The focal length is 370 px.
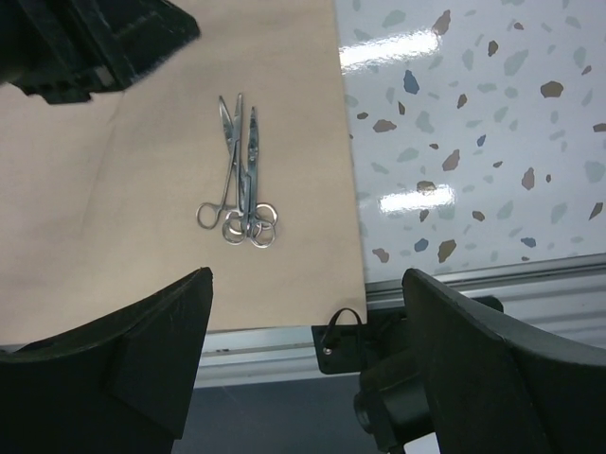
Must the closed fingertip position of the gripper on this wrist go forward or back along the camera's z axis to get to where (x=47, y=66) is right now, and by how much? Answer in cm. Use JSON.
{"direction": "forward", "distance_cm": 3.9}

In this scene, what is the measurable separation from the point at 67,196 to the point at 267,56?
26.0 centimetres

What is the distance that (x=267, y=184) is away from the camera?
37.4 cm

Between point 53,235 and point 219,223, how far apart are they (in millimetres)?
193

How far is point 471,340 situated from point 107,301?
1.447ft

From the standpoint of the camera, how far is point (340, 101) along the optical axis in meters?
0.345

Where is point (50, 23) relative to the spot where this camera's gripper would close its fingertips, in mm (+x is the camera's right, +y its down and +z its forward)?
(-121, -116, 23)

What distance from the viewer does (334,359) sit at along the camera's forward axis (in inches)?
16.30

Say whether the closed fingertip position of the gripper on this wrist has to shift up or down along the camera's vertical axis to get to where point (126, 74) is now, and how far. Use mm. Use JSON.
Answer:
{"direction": "up", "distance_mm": 102}

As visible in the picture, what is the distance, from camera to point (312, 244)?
15.22 inches

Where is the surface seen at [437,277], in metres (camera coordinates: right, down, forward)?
(0.133, 0.047, 0.389)

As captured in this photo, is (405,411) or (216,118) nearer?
(405,411)

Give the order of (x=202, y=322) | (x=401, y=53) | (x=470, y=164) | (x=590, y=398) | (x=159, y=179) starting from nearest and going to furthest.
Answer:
1. (x=590, y=398)
2. (x=202, y=322)
3. (x=401, y=53)
4. (x=470, y=164)
5. (x=159, y=179)

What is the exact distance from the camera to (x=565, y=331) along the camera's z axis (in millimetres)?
389

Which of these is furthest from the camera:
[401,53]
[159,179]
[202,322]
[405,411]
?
[159,179]

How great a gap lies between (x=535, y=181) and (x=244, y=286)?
0.310m

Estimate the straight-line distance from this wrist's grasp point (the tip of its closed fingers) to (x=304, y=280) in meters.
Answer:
0.251

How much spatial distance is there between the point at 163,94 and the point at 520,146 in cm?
34.3

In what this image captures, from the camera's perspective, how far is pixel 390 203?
371 millimetres

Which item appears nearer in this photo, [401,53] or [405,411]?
[405,411]

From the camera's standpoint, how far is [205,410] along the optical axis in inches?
18.16

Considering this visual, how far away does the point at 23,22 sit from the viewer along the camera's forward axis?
171mm

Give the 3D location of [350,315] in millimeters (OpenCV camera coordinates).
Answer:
(43, 89, 402)

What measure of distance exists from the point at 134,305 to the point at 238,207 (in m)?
0.284

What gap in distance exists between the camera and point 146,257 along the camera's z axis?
0.409 metres

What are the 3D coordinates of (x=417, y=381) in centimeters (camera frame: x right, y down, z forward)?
(7.8, 10.9, 27.2)
